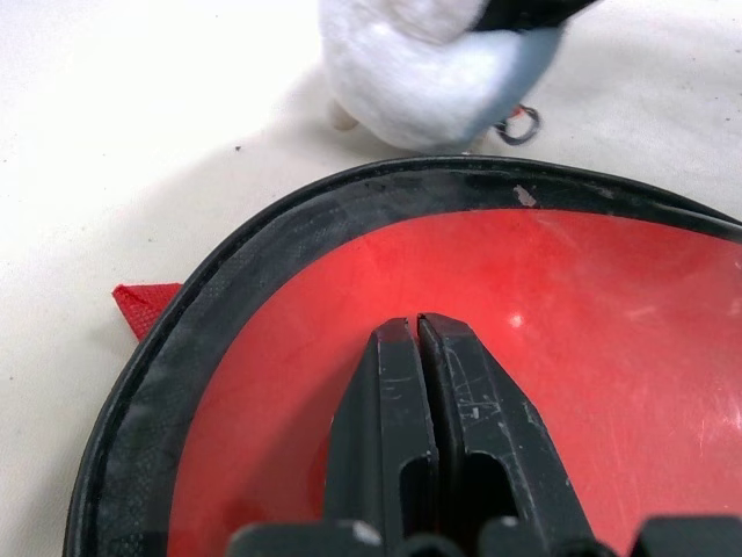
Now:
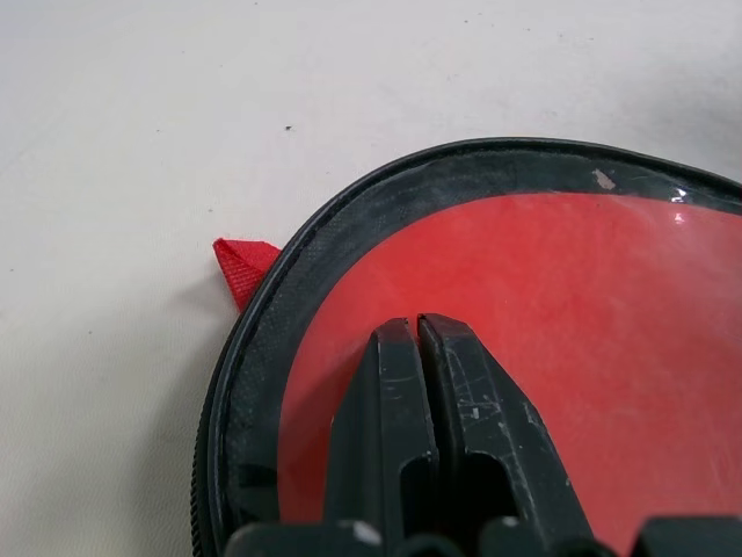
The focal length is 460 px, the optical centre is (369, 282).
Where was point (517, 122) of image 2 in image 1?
hidden
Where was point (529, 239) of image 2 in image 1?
[462, 258]
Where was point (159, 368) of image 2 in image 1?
[75, 412]
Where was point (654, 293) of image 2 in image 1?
[592, 309]
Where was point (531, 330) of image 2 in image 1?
hidden
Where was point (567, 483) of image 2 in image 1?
on the gripper
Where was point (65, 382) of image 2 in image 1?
out of view
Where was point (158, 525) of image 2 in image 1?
out of view
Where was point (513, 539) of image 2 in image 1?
on the gripper
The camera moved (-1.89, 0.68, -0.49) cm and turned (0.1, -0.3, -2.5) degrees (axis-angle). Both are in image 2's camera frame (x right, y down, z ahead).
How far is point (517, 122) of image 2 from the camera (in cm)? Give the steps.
In image 1: hidden, so can't triangulate
Estimated depth ≈ 18.2 cm
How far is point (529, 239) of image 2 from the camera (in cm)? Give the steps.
In image 1: (462, 258)
Lens distortion: small
Corrected for the turn = (462, 258) rotated by (-0.1, 0.3, 2.5) degrees = (465, 263)
Parallax in x = 465 - 529 = -64 px
Pixels from centre = 465 - 369 = 96 px
Depth = (focal length · move right - pixels from centre · move ahead) / parallax = (460 · (-1.89) - 96 · (-0.49)) / (-64) = (-869.4 - (-47.04)) / (-64) = -822.36 / (-64) = 12.8 cm
